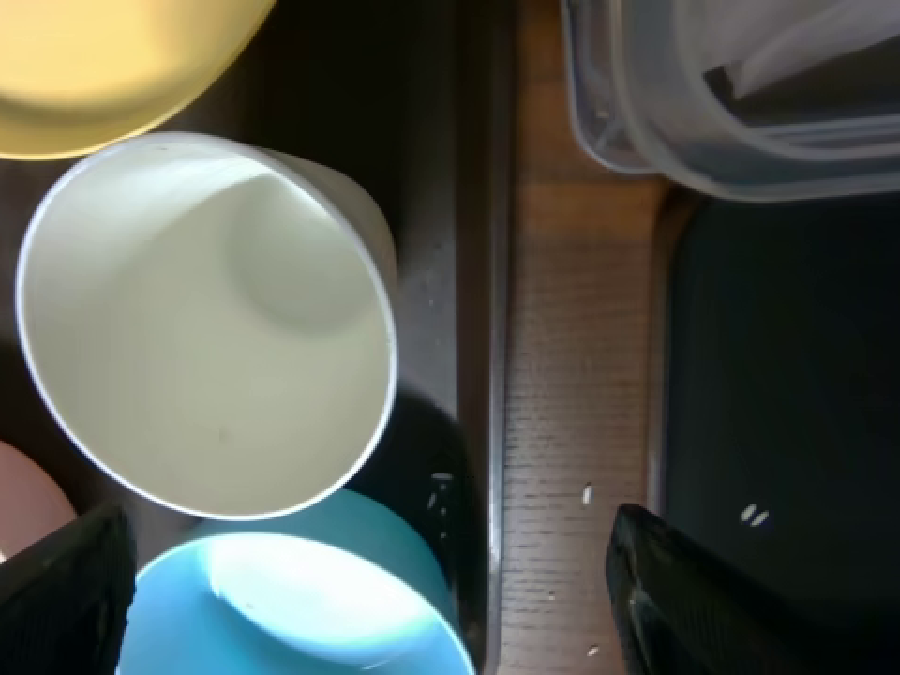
which way to nudge the arm for the cup near (210,319), left or right Answer: left
What's the left-right separation from the fingertips to the blue bowl near (297,610)? Answer: 2.7 cm to the left
Looking down the gripper's axis, how far ahead of the tips is the cup near (210,319)? Answer: 9.2 cm
if the hand moves 20 cm straight ahead, does it still fall short of the black tray near (820,377)
(Y/N) Answer: N
I'm aiming for the black tray near (820,377): left or right from here? Answer: right
Moving forward 5 cm along where it's aimed, does the hand stay short of the blue bowl near (297,610)? (Y/N) Answer: Y
on the wrist cam picture how far up or down is the blue bowl near (297,610) from where the fingers aim Answer: 12.7 cm down
